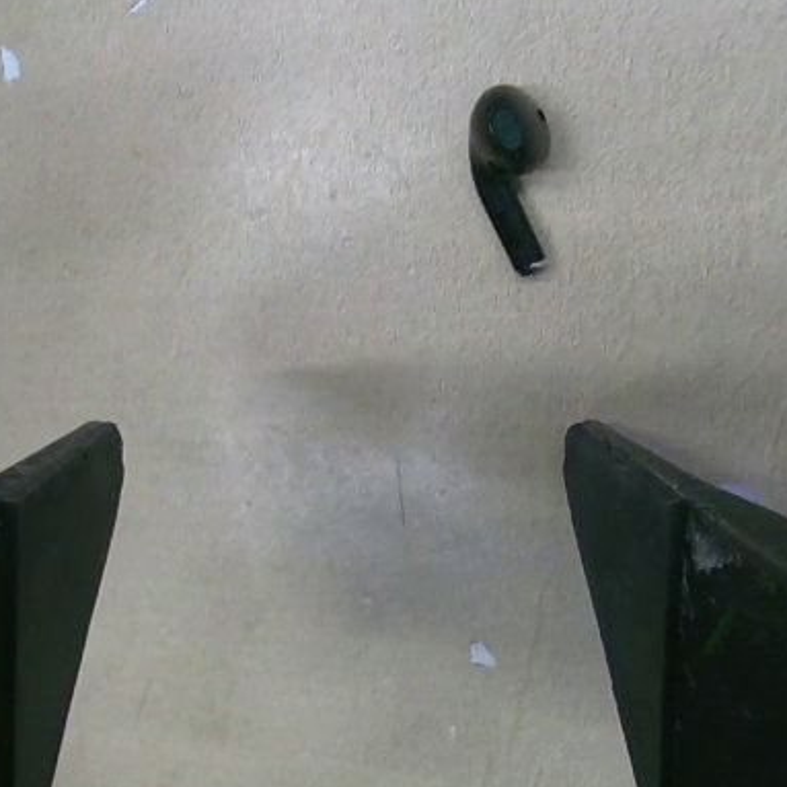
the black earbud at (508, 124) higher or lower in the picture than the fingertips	Higher.
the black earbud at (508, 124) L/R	Right.
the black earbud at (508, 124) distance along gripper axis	28 mm.
